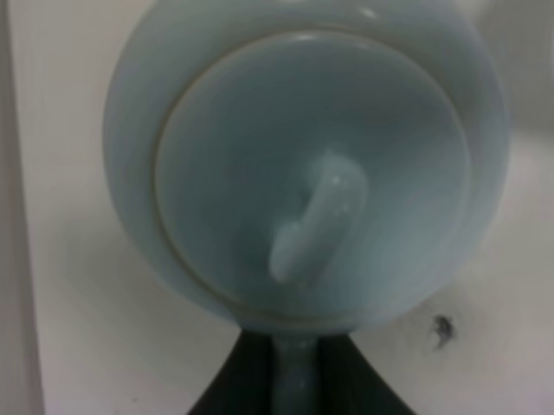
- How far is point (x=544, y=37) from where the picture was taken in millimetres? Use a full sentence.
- The z-distance from the camera to point (x=544, y=37) is 169 mm.
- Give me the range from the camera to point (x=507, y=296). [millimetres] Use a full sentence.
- The scene depth at point (x=507, y=296) is 181 mm.
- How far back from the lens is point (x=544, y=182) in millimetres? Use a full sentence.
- The z-distance from the camera to point (x=544, y=182) is 172 mm.
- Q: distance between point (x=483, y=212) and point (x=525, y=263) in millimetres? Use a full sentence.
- Measured point to point, point (x=483, y=212) and point (x=525, y=263) are 22 mm apart.
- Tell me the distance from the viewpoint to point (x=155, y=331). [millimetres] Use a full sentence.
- Judging by eye, point (x=155, y=331) is 233 mm from the camera.
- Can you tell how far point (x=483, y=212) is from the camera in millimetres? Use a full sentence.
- Point (x=483, y=212) sits 179 mm from the camera.
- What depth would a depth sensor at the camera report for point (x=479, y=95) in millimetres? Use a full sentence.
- Measured from the camera, point (x=479, y=95) is 175 mm away.
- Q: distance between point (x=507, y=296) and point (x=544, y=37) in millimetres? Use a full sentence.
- Point (x=507, y=296) and point (x=544, y=37) are 86 mm apart.
